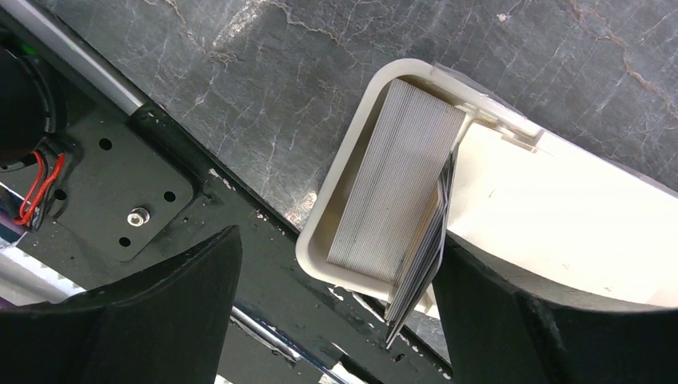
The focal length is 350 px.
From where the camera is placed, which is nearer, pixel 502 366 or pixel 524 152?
pixel 502 366

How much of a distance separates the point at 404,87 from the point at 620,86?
149 mm

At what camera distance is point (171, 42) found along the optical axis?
16.9 centimetres

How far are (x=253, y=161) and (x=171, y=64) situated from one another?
0.063m

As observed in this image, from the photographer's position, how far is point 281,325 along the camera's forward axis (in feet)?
0.777

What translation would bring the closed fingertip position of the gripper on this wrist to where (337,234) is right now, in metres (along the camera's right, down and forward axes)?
(0.002, 0.002, 0.003)

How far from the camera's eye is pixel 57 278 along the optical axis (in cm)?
21.0

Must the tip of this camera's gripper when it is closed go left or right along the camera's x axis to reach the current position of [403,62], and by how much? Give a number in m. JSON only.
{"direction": "right", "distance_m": 0.025}

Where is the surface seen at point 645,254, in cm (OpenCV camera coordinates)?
(20.8, 4.1, 23.1)

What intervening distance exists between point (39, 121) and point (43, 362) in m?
0.151

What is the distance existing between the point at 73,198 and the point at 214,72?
0.102 m

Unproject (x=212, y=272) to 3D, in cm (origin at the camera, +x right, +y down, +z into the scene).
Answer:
(-4.1, 2.6, 11.4)

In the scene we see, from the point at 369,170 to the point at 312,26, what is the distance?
8.3 centimetres

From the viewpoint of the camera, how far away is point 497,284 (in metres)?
0.085

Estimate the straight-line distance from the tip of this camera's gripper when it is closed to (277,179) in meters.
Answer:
0.064

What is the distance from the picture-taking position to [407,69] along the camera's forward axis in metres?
0.124

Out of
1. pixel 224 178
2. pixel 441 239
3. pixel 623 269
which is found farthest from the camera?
pixel 623 269

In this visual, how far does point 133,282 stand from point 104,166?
123mm

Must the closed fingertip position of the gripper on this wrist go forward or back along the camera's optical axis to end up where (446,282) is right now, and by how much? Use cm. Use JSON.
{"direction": "back", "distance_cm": 2.6}

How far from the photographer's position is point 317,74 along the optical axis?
0.180 metres

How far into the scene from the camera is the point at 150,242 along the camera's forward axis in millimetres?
204

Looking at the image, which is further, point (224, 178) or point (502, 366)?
point (224, 178)

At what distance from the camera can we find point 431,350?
10.25 inches

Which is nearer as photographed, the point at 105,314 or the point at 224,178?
the point at 105,314

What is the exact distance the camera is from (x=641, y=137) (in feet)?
0.675

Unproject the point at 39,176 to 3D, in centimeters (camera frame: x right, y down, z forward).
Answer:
(-15.0, -0.8, 17.3)

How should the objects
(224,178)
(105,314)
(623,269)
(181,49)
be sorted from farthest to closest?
(623,269), (224,178), (181,49), (105,314)
